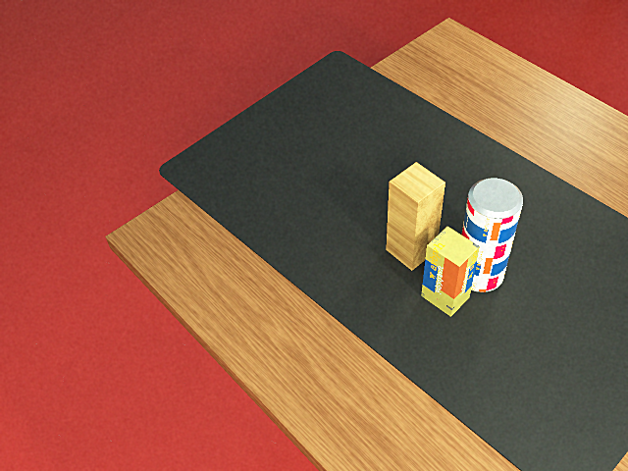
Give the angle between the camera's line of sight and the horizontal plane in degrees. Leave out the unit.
51
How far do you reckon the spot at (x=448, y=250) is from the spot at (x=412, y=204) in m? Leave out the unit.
0.061
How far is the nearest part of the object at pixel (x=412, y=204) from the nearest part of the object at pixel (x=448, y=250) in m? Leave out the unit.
0.028
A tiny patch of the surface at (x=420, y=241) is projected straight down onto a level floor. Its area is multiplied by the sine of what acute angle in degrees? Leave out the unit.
0
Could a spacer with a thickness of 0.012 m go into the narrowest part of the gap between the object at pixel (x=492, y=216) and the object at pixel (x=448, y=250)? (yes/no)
No
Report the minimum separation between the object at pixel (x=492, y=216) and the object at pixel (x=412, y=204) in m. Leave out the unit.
0.030
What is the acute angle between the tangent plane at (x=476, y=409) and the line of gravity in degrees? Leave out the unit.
90
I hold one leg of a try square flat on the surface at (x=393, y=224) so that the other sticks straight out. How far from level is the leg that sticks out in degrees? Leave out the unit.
0
